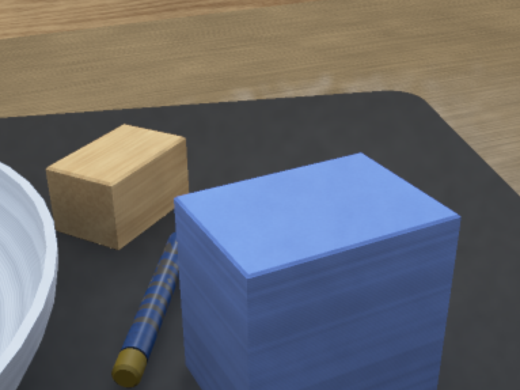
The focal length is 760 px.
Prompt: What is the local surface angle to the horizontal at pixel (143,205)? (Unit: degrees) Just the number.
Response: 90

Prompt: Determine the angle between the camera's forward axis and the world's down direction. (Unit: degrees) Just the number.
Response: 63

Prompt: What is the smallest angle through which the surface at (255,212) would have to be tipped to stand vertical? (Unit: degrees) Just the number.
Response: 90

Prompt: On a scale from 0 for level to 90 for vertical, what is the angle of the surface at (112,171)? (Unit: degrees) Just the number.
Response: 1

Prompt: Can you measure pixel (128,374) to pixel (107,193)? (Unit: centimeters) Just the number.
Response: 8

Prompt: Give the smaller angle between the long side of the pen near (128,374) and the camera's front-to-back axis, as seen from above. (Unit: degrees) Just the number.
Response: 7

